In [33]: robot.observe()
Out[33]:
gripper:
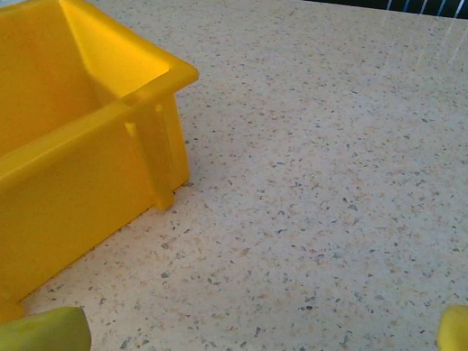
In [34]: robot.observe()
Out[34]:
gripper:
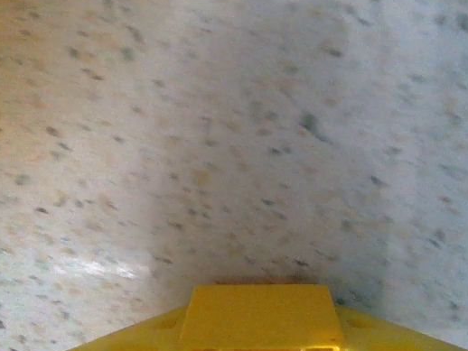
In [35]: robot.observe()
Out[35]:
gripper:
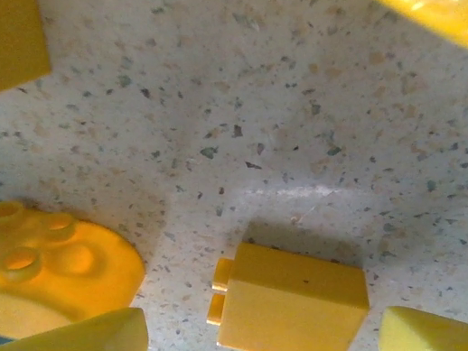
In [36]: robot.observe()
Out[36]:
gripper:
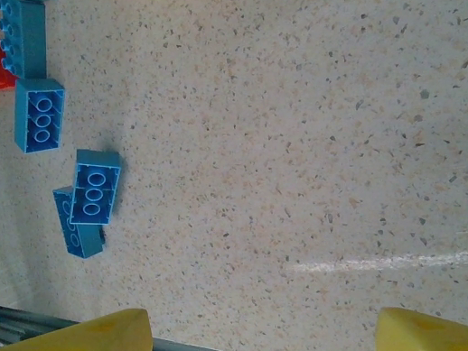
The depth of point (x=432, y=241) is 0.158 m.
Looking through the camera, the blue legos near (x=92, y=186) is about 0.289 m away.
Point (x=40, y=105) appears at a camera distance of 0.323 m.
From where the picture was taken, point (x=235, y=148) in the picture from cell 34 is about 0.079 m away.
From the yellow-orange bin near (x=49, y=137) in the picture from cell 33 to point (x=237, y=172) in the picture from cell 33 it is 0.116 m.
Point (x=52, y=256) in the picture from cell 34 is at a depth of 0.092 m.
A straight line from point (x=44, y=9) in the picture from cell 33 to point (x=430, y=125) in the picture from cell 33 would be 0.263 m long.
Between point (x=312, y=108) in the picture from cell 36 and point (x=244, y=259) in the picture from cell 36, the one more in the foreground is point (x=312, y=108) in the picture from cell 36.
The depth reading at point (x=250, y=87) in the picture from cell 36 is 0.202 m.
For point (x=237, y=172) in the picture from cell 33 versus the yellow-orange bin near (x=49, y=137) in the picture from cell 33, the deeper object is point (x=237, y=172) in the picture from cell 33.
